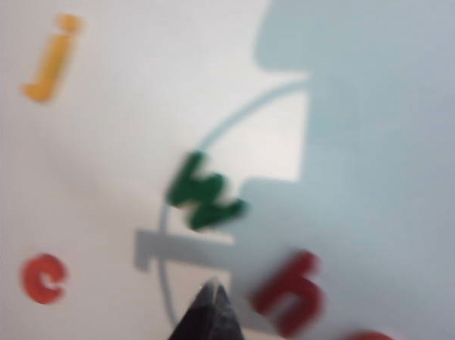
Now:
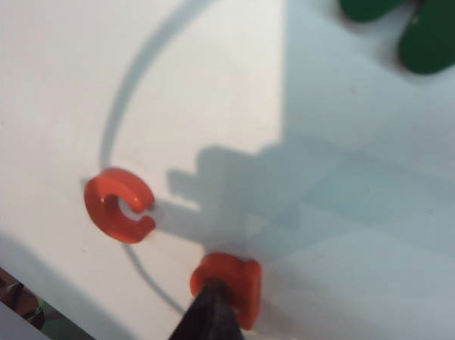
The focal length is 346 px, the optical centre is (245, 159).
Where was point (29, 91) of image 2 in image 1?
[17, 200]
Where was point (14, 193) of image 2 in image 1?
out of view
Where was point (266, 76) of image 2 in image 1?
[148, 217]
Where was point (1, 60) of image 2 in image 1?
[5, 180]
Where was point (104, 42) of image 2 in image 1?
[71, 186]
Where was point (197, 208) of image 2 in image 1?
[103, 283]
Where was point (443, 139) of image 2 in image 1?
[219, 258]
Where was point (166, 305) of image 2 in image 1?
out of view
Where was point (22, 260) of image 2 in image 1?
out of view
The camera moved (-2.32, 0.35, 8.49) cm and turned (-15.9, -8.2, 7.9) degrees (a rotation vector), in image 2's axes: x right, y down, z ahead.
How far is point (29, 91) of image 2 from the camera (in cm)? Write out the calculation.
In image 1: (17, 200)
Lens distortion: small
Without the rotation = (17, 200) rotated by (15.9, 8.2, -7.9) degrees = (84, 129)
Disparity in x = 84 - 29 = 55 px
Pixels from centre = 84 - 245 = -161 px
Depth = (focal length * move right - pixels from centre * move ahead) / disparity = (346 * (-2.32) - (-161) * 8.49) / 55 = (-802.72 - (-1366.89)) / 55 = 564.17 / 55 = 10.3 cm
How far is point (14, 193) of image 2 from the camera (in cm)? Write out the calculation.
In image 1: out of view, so can't triangulate
Estimated depth ≈ 12.9 cm
